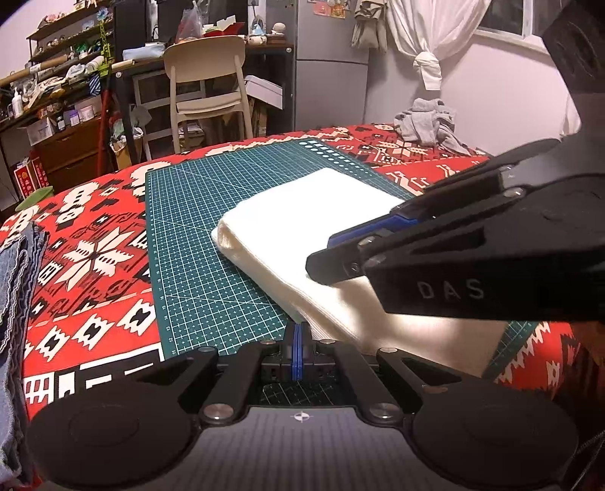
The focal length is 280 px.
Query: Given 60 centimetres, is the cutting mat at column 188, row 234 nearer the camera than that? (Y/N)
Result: Y.
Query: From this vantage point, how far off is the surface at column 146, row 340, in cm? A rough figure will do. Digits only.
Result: 17
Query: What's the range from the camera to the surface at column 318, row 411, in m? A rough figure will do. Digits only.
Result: 0.06
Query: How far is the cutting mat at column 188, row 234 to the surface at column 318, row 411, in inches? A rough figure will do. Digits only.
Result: 9
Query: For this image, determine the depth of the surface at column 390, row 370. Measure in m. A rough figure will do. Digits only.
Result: 0.08
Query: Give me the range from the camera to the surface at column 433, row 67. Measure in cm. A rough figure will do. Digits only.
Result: 104
